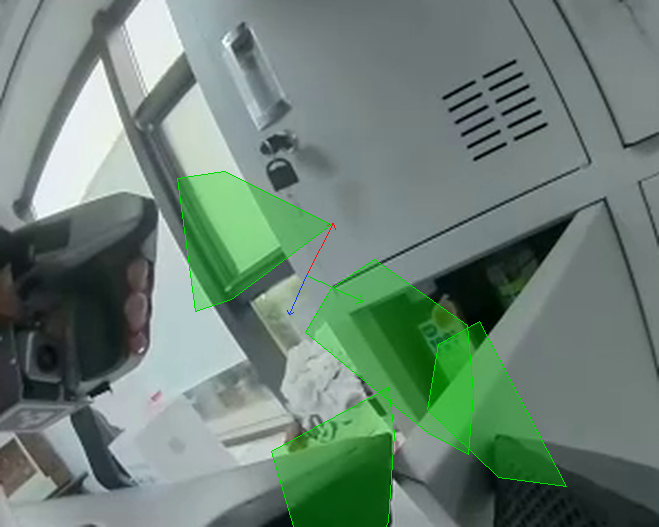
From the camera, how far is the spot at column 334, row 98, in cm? 28.4
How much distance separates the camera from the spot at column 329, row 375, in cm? 114.7
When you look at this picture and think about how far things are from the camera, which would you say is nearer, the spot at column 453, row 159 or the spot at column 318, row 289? spot at column 453, row 159
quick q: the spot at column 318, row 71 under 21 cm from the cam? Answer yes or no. no
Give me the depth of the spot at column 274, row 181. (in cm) 28.3
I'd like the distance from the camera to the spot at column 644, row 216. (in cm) 18.6
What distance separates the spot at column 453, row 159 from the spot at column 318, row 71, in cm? 14.3
